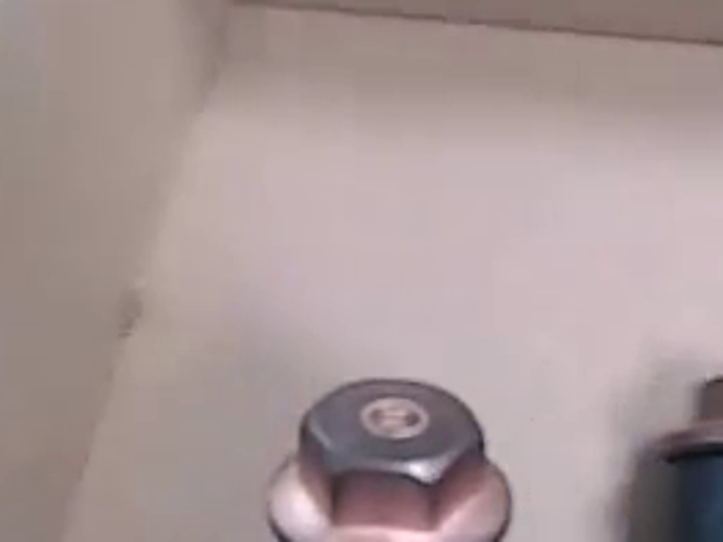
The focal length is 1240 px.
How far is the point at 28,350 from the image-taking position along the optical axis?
0.540ft

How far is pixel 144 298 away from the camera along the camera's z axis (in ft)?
0.614

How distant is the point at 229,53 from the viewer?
20.1 cm

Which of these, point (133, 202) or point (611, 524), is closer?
point (611, 524)

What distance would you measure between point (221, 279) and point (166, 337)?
0.039 feet

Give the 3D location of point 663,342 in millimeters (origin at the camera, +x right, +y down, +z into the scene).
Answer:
(40, 9, 164)

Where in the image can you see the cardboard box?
(72, 257)

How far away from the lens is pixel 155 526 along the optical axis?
17.1 cm

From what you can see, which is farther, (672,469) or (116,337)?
(116,337)

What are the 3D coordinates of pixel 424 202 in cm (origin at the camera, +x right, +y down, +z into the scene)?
(0.9, -1.0, 18.2)

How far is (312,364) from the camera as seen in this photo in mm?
176

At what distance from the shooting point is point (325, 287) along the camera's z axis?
0.180 meters

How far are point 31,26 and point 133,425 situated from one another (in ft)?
0.182

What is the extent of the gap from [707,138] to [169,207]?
80 millimetres

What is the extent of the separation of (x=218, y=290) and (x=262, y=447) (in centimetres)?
2.6

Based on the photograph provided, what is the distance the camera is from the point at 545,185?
0.584 ft

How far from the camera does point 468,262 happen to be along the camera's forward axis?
176 millimetres

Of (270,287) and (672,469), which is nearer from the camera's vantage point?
(672,469)
